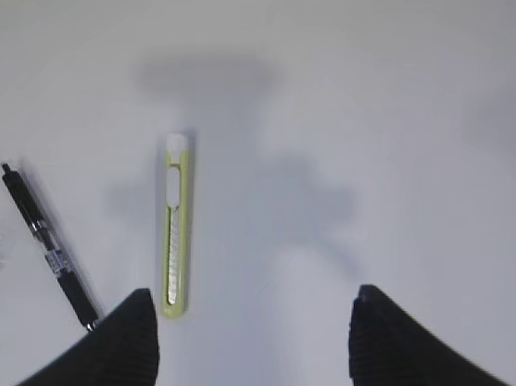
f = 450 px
the pen at (59, 263) L-R distance from jaws: 127 mm left
TCP approach offset of the slim yellow-green plastic utility knife: 172 mm
the slim yellow-green plastic utility knife lateral side relative to the gripper: left
fingertip plane to the pen at (59, 263): 170 mm
